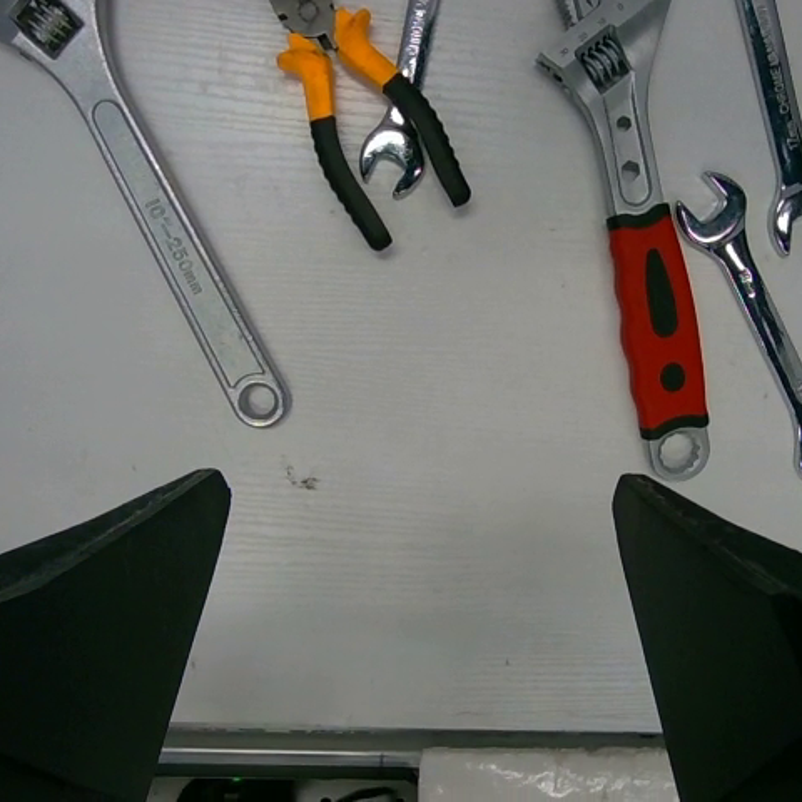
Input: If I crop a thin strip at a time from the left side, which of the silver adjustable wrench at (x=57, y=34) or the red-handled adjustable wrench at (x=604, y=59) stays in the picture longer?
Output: the red-handled adjustable wrench
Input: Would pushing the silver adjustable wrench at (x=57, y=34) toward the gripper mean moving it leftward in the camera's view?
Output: no
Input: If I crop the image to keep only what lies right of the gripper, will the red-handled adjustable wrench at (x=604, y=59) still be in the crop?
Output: yes
